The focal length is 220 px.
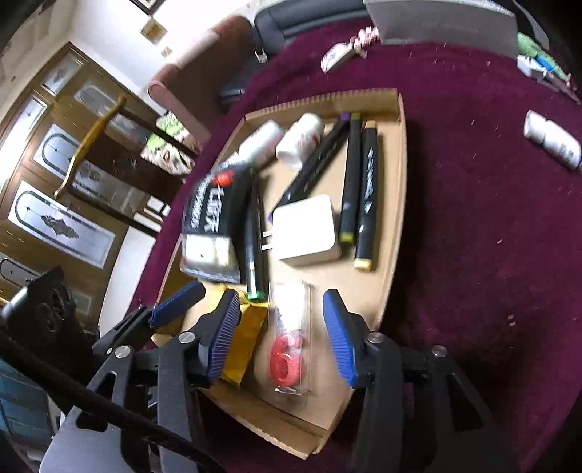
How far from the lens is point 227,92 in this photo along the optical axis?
107.4 centimetres

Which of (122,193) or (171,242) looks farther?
(122,193)

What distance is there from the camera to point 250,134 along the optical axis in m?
0.277

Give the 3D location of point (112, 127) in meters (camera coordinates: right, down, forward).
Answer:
(-2.059, -1.371, 1.935)

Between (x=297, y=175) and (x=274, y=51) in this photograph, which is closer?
(x=297, y=175)

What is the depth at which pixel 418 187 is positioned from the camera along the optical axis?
0.507 feet

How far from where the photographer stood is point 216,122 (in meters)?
1.192

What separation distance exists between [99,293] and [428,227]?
3.144 metres

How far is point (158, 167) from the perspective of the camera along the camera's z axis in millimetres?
722

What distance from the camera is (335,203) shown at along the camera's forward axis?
0.184 metres

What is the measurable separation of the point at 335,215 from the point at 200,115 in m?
1.255

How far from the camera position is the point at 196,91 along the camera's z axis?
1.007 meters

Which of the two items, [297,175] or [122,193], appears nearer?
[297,175]

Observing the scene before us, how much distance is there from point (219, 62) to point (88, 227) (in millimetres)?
2324

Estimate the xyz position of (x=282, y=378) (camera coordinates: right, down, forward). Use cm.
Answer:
(0.2, 10.2, 14.1)

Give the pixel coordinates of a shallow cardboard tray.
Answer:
(395, 204)

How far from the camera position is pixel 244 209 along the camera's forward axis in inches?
8.35

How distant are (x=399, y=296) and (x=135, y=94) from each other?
3352 millimetres

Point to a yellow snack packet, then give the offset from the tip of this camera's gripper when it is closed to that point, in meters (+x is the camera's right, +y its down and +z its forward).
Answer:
[244, 349], offset (-0.028, 0.049, 0.028)
